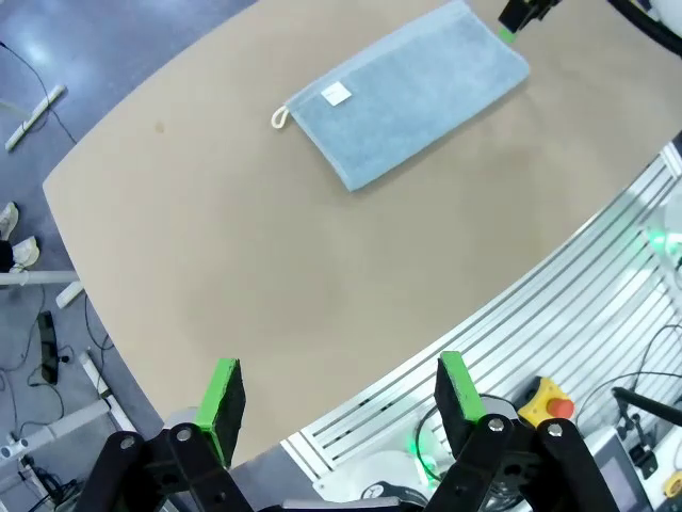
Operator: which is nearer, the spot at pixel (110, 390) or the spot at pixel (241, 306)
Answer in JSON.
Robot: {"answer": "spot at pixel (241, 306)"}
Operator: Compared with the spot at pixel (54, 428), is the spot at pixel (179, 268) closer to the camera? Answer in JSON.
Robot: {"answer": true}
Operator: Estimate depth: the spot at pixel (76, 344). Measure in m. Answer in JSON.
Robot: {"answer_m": 1.469}
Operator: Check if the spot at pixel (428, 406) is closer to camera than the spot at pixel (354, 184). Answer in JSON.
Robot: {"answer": false}
